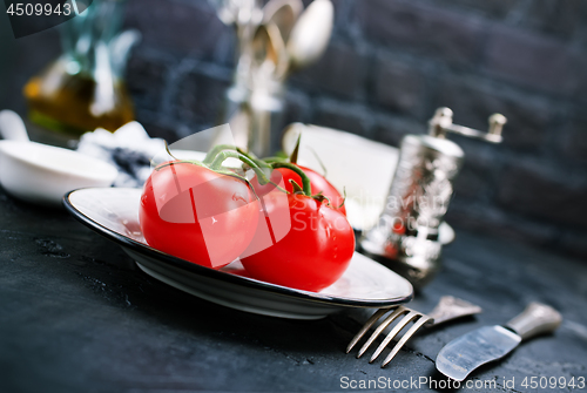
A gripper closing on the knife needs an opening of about 0.02 metres.
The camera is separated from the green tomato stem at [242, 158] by 0.41 metres.
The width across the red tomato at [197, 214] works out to 0.06 metres.
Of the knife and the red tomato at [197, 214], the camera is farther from the knife.
